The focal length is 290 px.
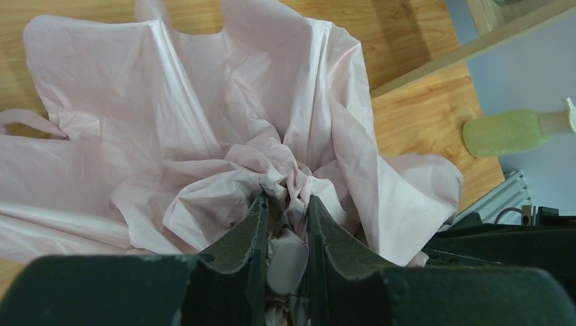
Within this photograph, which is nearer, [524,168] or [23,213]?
[23,213]

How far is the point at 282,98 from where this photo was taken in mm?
213

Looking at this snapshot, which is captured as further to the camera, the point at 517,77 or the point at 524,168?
the point at 524,168

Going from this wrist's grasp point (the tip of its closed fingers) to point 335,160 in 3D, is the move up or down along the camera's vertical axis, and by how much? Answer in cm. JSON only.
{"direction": "up", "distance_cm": 2.1}

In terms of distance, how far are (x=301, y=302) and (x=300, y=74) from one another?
139 millimetres

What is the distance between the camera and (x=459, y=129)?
63.3cm

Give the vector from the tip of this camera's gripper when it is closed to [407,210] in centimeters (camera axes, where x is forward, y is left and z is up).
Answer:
(0.3, -6.1, -0.6)

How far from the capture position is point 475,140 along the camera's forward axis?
0.613 metres

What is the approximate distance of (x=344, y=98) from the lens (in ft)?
0.639

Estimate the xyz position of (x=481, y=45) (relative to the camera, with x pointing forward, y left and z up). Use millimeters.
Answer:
(354, -230, 147)

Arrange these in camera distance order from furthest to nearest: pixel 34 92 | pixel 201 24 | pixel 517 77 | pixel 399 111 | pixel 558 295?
pixel 517 77 → pixel 399 111 → pixel 201 24 → pixel 34 92 → pixel 558 295

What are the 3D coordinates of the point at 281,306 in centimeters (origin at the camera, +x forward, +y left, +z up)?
(12.2, 0.5, -5.9)

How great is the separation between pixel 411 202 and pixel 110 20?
1.342ft

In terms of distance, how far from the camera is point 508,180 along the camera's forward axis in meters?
0.689

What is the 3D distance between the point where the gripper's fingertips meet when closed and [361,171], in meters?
0.041

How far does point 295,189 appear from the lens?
5.70 inches

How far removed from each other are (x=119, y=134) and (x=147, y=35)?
0.408 feet

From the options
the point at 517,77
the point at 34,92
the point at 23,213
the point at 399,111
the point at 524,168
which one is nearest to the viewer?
the point at 23,213

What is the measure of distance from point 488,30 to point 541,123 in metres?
0.278

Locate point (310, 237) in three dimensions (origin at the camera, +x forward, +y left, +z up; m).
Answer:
(0.113, -0.007, -0.028)

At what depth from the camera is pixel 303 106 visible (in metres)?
0.184

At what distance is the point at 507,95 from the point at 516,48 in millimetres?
101

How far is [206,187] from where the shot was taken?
0.159 metres

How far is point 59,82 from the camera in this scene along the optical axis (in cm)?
26.3

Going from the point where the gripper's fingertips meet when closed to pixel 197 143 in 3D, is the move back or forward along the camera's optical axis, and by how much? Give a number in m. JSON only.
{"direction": "forward", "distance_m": 0.078}

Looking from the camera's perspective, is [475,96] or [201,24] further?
[475,96]

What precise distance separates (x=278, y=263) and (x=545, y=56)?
73.7 cm
